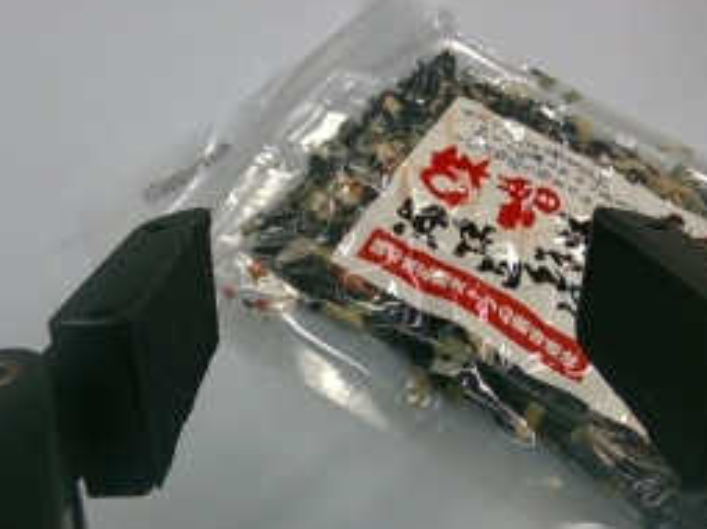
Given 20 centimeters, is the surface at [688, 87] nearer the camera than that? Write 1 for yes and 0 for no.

0

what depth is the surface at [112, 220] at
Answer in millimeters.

203 millimeters

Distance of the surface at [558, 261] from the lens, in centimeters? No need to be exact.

20 centimeters

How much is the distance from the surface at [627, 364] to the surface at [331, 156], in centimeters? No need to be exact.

15 centimeters

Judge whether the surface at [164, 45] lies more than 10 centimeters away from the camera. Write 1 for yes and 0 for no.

1

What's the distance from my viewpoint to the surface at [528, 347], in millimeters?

179 millimeters

